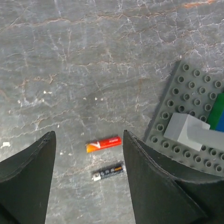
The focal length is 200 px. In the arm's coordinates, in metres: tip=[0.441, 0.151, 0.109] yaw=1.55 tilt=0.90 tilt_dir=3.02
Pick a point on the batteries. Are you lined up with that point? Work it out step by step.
Batteries: at (104, 144)
Spot straight below the gripper: (79, 127)
Offset right in the image: about 0.028 m
Offset up in the image: about -0.019 m
Image right, in the arm's axes = (cos(yaw), sin(yaw)) = (cos(1.55), sin(1.55)) = (0.021, 1.000)
Image up, in the arm's axes = (-sin(yaw), cos(yaw)) = (-1.000, 0.021)
Move = offset right * image right + offset up * image up = 0.028 * (0.021, 1.000) + (-0.019) * (-1.000, 0.021) = (0.020, 0.028) m
New position = tip + move = (0.441, 0.151) + (0.020, 0.028) = (0.461, 0.179) m
Length of the move = sqrt(0.020^2 + 0.028^2) = 0.034 m
Lined up (within 0.02 m)? 0.034 >= 0.02, so no
